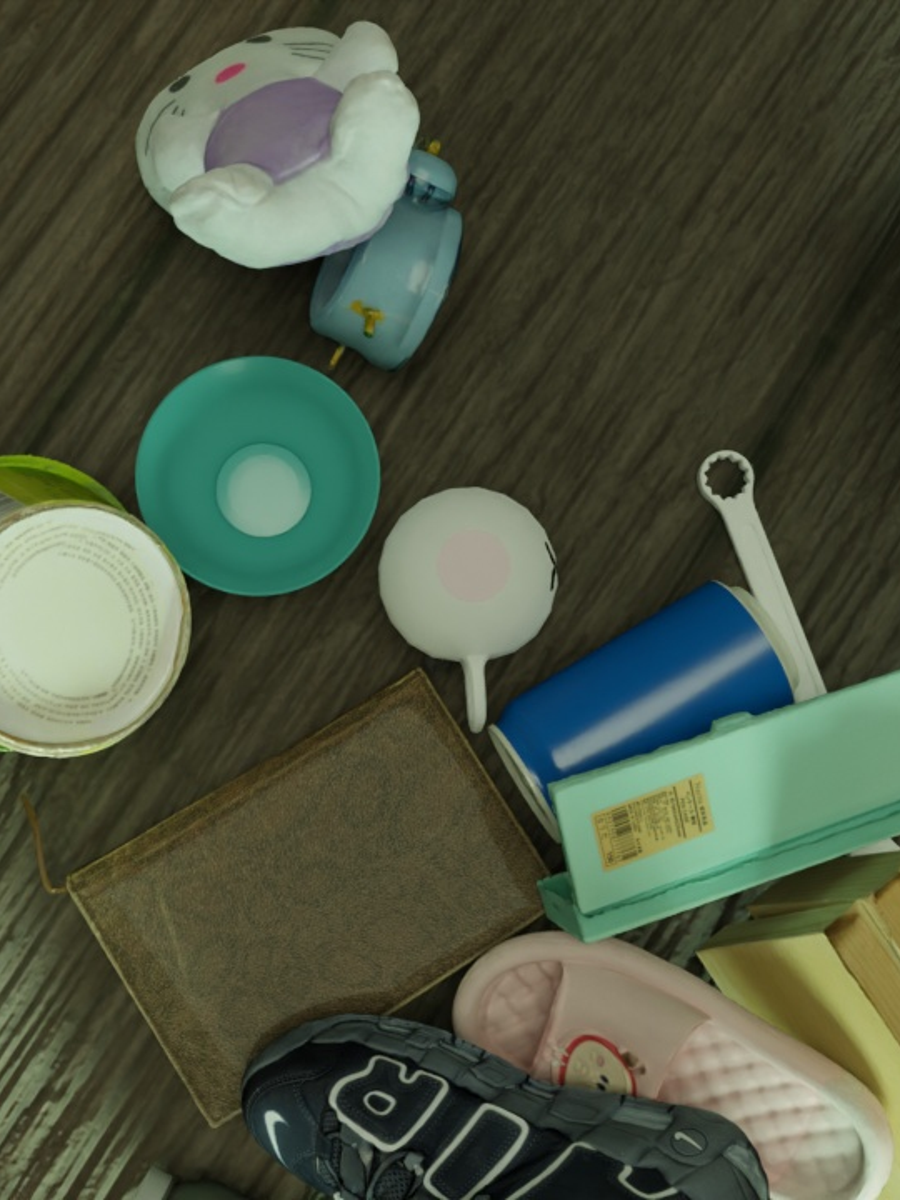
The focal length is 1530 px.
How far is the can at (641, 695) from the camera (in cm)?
77.6
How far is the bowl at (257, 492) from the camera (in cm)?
78.8
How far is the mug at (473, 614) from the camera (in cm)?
77.4
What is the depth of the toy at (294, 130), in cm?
74.4
